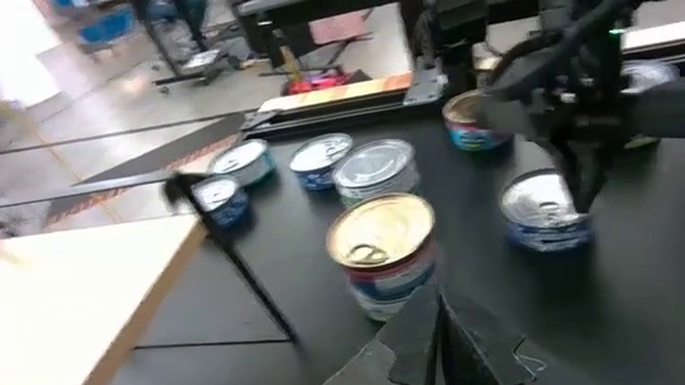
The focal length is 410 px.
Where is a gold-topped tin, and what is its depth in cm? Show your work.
Pixel: (380, 229)
Edges: (331, 254), (431, 208)
Size in the image = √((431 - 331)² + (254 - 208)²) = 110 px
Real size ≈ 8.7 cm
Distance = focal length × real size / size in the image = 410 × 8.7 / 110 = 32.4 cm
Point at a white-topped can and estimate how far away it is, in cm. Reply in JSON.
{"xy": [246, 164], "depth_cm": 57.0}
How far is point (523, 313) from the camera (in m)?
0.325
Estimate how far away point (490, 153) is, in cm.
49.8
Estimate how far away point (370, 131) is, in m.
0.620
